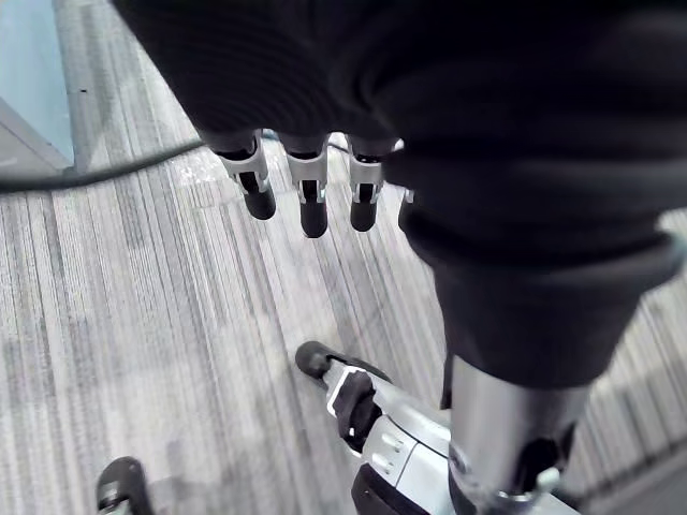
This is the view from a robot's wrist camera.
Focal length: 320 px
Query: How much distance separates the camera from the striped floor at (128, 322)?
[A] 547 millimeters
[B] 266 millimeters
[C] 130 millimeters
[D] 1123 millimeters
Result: A
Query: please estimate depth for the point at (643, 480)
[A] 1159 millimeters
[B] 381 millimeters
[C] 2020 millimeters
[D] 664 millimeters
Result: D
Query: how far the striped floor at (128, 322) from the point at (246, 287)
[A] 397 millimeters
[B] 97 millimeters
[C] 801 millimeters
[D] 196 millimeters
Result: D
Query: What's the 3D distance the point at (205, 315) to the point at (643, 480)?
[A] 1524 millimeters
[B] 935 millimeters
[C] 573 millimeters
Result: B
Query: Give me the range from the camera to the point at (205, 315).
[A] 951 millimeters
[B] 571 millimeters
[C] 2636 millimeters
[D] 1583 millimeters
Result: B
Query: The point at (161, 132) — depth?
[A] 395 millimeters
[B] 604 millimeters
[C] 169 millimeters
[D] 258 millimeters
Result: B
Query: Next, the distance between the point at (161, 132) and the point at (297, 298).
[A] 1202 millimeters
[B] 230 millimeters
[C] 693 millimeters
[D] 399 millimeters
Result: D
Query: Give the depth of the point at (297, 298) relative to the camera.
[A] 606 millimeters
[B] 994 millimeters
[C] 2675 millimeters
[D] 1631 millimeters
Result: A
